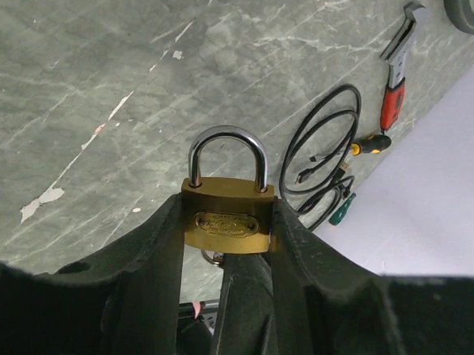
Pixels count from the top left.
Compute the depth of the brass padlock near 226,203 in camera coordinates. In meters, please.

0.135 m

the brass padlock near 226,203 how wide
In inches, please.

1.4 in

